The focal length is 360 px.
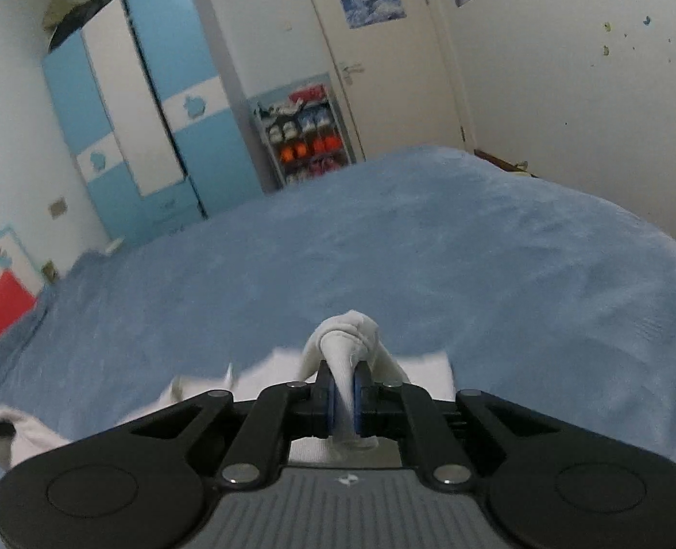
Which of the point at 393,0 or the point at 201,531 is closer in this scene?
the point at 201,531

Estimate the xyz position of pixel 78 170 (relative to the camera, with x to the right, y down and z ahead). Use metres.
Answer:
(-1.687, -0.686, 1.830)

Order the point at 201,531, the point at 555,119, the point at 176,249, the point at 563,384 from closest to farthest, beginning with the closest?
1. the point at 201,531
2. the point at 563,384
3. the point at 176,249
4. the point at 555,119

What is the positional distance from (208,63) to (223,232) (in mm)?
1289

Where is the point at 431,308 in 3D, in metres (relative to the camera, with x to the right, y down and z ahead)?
(0.105, 0.038, 0.398)

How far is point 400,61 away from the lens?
207.1 cm

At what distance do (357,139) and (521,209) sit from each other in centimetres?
196.3

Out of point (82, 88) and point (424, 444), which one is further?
point (82, 88)

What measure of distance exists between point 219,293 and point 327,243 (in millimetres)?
219

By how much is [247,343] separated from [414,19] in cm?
240.6

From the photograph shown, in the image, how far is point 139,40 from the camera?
58.57 inches

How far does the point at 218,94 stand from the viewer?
1.714 metres

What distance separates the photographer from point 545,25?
1.026 metres

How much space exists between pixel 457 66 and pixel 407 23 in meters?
0.447

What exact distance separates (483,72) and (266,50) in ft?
4.430

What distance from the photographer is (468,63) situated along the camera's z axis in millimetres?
1824

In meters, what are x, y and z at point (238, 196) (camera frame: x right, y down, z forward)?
(-0.565, -0.441, 1.973)

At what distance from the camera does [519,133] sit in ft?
5.399

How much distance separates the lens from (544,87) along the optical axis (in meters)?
1.261

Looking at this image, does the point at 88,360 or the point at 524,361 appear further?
the point at 88,360

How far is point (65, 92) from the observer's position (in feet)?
5.082

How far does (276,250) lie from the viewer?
714 mm

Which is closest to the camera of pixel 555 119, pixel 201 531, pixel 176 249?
pixel 201 531
